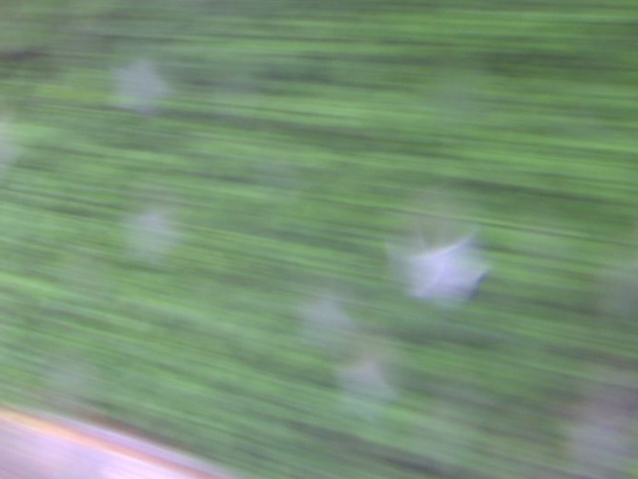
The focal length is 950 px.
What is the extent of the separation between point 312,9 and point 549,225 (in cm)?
115

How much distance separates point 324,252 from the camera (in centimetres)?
371

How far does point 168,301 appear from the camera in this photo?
13.7ft

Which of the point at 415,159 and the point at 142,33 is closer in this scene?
the point at 415,159

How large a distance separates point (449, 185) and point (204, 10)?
1.23 m

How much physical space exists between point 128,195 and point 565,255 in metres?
1.88

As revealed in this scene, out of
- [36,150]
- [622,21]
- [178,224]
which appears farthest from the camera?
[36,150]

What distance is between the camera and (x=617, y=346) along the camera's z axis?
3.38 m

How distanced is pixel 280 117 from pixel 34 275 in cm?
167

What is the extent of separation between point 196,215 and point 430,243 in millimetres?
1033

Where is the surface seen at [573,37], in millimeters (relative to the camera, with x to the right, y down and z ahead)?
(865, -673, 3389)

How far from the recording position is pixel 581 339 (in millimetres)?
3521

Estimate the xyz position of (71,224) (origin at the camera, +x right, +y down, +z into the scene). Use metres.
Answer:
(-1.18, -0.07, 4.44)

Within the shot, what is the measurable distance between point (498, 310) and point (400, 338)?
0.38 meters

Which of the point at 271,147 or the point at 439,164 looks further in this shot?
the point at 271,147

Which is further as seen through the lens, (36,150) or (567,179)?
(36,150)

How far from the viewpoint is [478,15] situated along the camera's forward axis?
341cm

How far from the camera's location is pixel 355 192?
3669mm

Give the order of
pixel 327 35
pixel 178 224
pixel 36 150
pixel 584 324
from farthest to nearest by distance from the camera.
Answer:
1. pixel 36 150
2. pixel 178 224
3. pixel 327 35
4. pixel 584 324

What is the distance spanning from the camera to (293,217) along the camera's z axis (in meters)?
3.80

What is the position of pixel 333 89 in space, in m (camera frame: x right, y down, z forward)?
(0.05, -0.56, 3.69)

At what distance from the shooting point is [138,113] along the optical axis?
163 inches

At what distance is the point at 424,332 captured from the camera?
3676 mm
